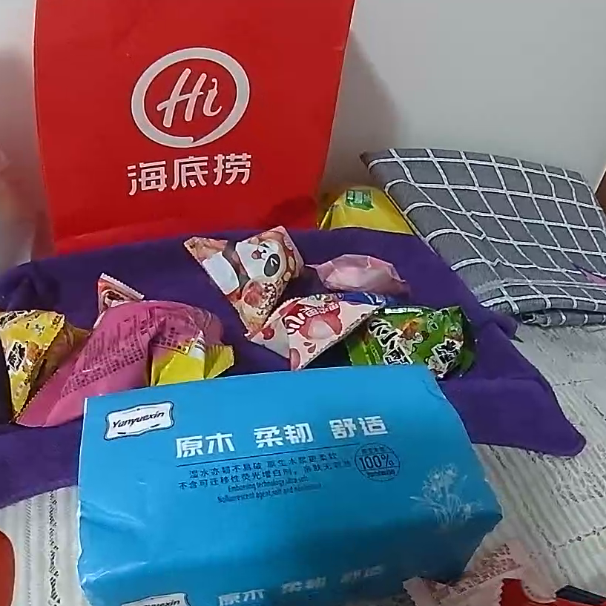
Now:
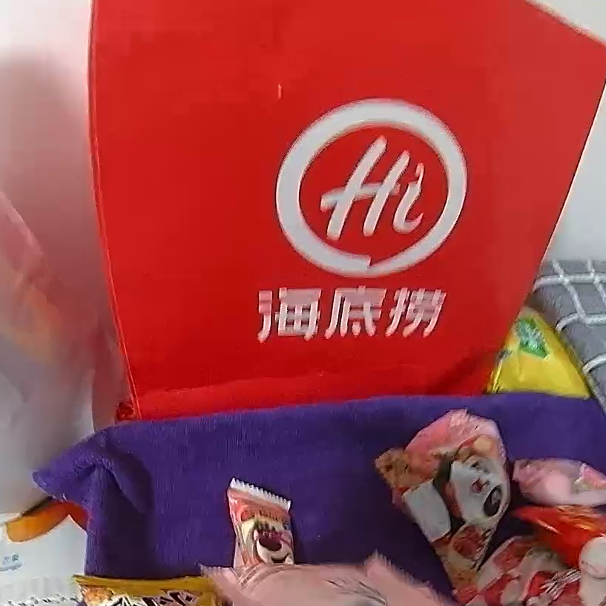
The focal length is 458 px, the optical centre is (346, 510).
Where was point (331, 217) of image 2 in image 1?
[164, 115]
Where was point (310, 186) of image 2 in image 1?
[149, 99]
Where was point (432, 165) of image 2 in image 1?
[222, 77]
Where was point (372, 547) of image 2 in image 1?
hidden
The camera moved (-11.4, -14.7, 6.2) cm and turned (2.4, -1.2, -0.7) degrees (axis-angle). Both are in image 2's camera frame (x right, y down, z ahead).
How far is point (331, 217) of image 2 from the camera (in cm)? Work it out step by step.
In image 1: (164, 115)
Lens distortion: too large to triangulate
Depth ≈ 16.2 cm
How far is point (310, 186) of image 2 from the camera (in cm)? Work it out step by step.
In image 1: (149, 99)
Lens distortion: too large to triangulate
Depth ≈ 14.8 cm
